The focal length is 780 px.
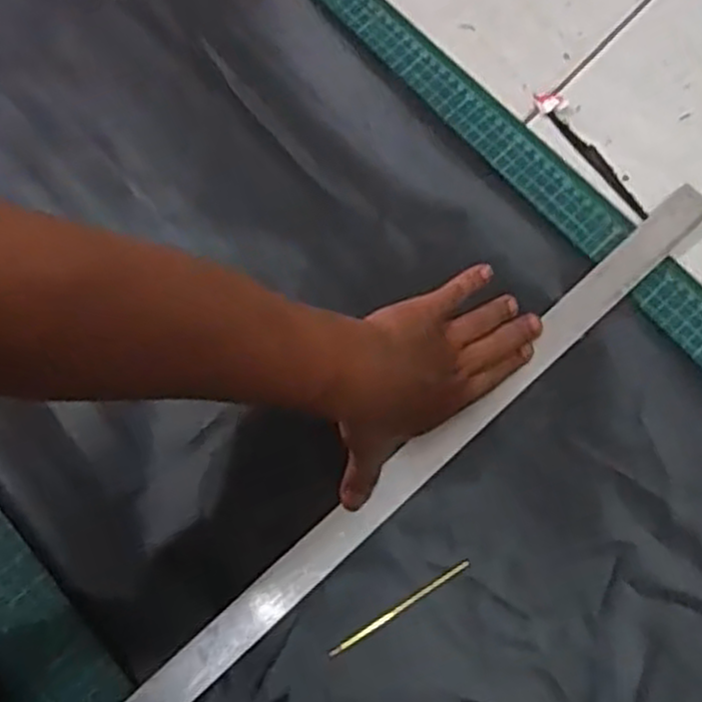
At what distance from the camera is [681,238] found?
54.8 centimetres

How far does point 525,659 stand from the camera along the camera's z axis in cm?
49.2

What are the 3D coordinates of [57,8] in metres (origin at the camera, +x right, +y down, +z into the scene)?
(-0.233, -0.272, 0.623)

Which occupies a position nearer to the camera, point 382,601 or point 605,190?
point 382,601

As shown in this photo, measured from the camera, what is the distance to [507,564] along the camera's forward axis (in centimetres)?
50.5

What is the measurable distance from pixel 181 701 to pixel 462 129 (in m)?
0.44

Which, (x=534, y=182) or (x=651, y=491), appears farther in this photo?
(x=534, y=182)

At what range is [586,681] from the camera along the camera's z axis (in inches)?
18.89

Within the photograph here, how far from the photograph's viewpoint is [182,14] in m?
0.60

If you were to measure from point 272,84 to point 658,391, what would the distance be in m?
0.35

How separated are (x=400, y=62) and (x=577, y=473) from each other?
1.100 ft

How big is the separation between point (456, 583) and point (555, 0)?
44.7 cm

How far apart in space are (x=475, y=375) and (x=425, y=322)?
67 mm

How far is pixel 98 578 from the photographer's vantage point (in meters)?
0.52

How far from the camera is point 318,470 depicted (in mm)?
527

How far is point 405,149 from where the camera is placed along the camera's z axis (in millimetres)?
582

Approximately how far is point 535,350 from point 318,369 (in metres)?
0.22

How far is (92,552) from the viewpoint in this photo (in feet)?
1.72

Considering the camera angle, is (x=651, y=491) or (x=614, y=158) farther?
(x=614, y=158)

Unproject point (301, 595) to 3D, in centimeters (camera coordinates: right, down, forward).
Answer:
(-3.3, 16.0, 51.2)

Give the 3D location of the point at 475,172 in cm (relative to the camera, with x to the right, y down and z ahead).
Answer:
(9.3, -13.4, 58.0)
